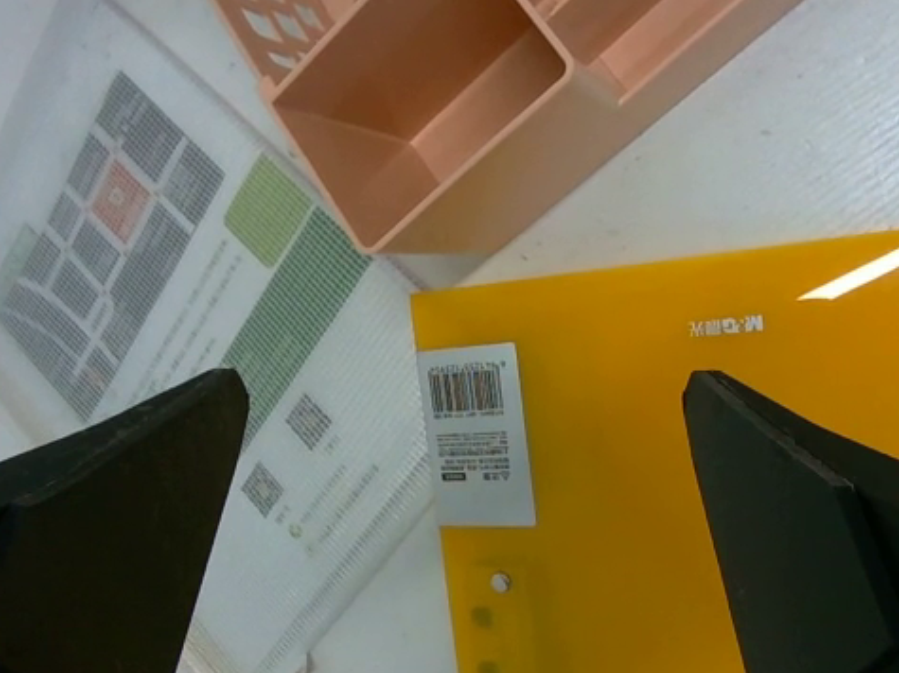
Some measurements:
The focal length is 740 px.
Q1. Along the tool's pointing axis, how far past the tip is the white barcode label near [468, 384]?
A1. 7.4 cm

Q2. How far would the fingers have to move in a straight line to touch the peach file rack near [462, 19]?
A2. 15.2 cm

